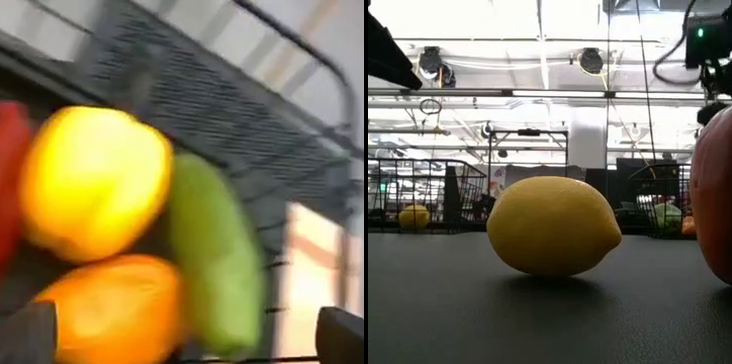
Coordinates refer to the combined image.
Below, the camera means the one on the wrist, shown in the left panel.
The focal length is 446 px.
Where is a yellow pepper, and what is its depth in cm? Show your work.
Location: (93, 181)
Edges: (60, 257), (126, 113)
Apparent span = √((126 - 60)² + (257 - 113)²) = 158 px
Real span ≈ 8.4 cm
Distance from the camera = focal length × real span / apparent span = 446 × 8.4 / 158 = 23.7 cm
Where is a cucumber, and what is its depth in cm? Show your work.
Location: (216, 263)
Edges: (178, 263), (259, 243)
Apparent span = √((259 - 178)² + (263 - 243)²) = 83 px
Real span ≈ 4.3 cm
Distance from the camera = focal length × real span / apparent span = 446 × 4.3 / 83 = 23.1 cm
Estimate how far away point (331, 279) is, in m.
0.36
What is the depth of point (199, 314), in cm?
20.4
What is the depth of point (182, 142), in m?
0.32
